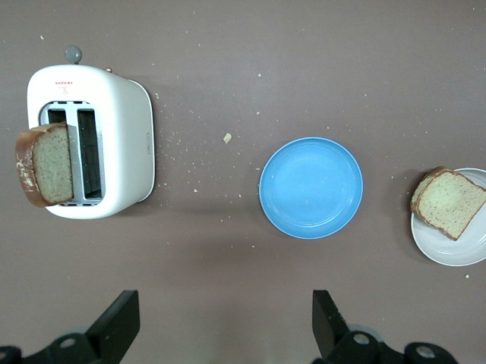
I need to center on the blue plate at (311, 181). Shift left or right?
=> right
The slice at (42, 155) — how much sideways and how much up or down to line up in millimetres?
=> 242 left, then 81 up
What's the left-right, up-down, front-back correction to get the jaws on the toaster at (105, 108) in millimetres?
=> 185 left, then 148 up, then 256 forward
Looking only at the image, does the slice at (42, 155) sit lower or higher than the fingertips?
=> higher
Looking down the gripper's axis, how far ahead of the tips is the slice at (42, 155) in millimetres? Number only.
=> 206
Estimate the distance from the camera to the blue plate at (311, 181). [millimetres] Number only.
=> 577
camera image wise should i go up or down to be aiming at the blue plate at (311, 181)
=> up
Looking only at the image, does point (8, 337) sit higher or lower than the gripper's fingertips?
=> lower
